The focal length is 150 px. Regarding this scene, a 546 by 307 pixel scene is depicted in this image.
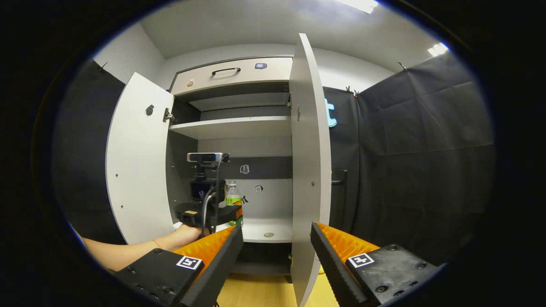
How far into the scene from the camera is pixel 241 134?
0.705m

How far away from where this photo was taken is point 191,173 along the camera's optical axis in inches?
26.50

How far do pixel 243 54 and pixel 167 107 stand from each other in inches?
66.19

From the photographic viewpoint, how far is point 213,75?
0.492 meters

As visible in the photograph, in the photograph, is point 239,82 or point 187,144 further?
point 187,144

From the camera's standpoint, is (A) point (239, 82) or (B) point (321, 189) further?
(A) point (239, 82)

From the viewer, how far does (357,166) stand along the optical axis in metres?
1.080

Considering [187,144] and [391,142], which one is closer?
[187,144]

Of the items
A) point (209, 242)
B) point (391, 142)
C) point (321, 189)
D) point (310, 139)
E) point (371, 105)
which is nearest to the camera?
point (209, 242)

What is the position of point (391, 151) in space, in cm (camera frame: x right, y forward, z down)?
(80.9, 78.0, -2.6)

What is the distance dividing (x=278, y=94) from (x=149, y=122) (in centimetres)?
53.2

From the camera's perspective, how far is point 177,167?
1.796ft

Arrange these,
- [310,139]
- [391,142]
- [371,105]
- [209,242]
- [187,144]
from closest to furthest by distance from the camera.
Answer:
[209,242], [310,139], [187,144], [391,142], [371,105]

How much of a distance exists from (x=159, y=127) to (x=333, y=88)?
138.6 centimetres

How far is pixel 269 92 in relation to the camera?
58.5 centimetres

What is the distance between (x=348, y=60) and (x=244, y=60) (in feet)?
6.886

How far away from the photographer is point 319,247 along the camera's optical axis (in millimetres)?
102

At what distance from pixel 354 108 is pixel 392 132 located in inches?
19.31

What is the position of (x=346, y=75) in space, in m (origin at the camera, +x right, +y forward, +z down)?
(0.916, 1.472, -1.127)

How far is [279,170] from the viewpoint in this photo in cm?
75.9

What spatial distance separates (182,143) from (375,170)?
1238 mm

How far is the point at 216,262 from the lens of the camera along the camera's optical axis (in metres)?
0.070

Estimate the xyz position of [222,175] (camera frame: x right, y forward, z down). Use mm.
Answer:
(-270, 755, 130)
